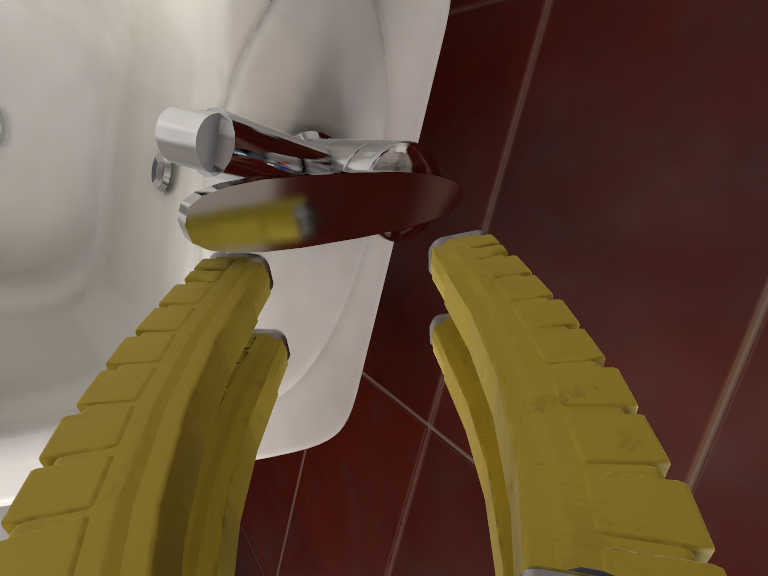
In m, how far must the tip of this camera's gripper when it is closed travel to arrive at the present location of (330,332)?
0.184

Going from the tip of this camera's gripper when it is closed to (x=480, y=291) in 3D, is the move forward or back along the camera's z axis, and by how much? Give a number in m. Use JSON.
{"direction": "back", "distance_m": 0.036}

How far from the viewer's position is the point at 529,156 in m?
0.356

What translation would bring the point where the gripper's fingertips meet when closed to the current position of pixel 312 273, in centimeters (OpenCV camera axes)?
(-3.9, -1.7, 15.4)

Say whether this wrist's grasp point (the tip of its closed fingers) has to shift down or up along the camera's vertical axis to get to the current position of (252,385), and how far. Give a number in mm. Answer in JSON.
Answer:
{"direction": "down", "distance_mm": 22}

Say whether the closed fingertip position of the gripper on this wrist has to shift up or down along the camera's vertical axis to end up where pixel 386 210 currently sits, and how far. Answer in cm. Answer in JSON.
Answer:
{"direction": "up", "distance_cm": 3.7}

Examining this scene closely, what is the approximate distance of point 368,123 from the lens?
29.2 cm

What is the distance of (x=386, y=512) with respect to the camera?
462 millimetres

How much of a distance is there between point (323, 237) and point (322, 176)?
0.067ft

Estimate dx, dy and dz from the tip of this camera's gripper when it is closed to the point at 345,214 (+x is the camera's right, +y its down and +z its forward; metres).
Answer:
(-0.004, -0.033, 0.009)

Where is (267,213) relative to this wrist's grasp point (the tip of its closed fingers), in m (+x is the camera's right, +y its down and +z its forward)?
(-0.026, -0.030, -0.013)

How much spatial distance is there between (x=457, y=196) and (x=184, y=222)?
0.123 metres

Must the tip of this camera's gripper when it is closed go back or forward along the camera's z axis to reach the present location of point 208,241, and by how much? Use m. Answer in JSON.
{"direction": "back", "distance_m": 0.025}

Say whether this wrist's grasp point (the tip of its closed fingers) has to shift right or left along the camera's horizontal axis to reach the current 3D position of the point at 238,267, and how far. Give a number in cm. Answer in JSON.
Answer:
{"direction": "left", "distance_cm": 3.3}

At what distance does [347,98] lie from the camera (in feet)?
0.912

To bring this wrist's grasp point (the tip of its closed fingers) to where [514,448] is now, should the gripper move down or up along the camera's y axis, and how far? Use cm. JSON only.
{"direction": "down", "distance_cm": 1.9}

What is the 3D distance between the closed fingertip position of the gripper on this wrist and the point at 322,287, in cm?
16.5

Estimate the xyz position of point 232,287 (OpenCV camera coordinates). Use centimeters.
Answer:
(-4.2, 0.0, 12.1)

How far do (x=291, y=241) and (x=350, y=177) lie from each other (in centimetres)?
3.2

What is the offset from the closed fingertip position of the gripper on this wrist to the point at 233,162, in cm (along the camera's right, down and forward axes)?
(-4.8, -5.5, 2.1)
